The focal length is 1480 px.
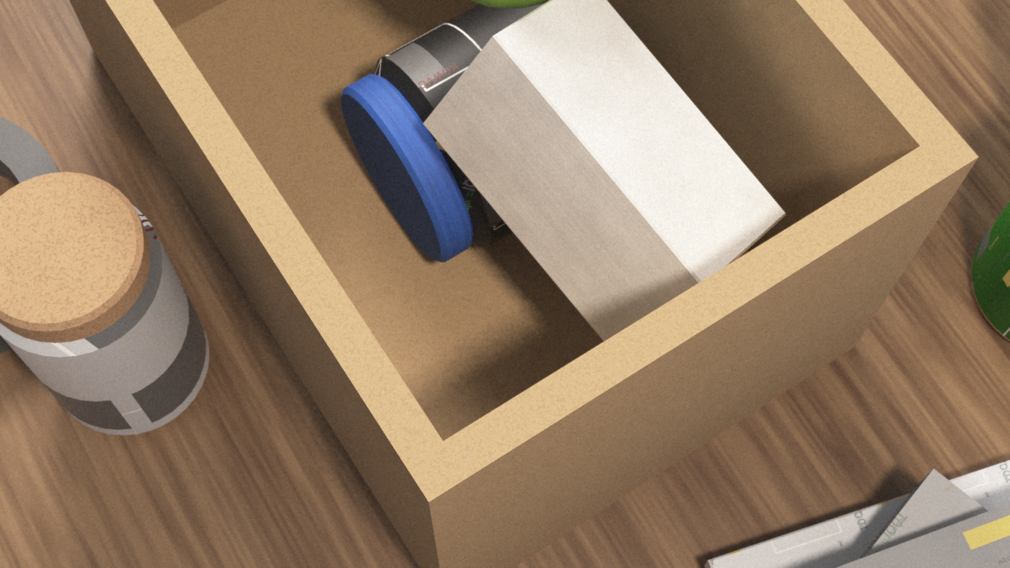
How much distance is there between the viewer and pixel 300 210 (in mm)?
633

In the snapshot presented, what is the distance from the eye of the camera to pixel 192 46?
0.664m

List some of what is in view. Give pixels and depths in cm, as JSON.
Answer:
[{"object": "box", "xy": [599, 162], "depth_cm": 48.1}]

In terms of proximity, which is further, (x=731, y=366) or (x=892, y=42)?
(x=892, y=42)

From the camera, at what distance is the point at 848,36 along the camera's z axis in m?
0.473

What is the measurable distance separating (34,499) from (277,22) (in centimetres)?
23.5

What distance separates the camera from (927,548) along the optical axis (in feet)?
1.714

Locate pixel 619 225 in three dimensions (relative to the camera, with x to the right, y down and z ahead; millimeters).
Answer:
(38, -19, 490)

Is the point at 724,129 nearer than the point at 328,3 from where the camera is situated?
Yes

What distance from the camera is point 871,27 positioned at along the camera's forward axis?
673 millimetres

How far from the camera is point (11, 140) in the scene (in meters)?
0.621

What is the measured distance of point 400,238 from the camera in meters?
0.628

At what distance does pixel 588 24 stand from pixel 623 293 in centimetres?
9.2

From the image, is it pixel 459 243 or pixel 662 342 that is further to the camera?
pixel 459 243

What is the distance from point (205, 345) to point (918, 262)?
300mm

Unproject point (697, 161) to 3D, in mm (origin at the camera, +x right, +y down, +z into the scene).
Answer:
(65, -41, 499)

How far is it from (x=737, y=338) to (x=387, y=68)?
0.618 ft

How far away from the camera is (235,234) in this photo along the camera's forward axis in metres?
0.513
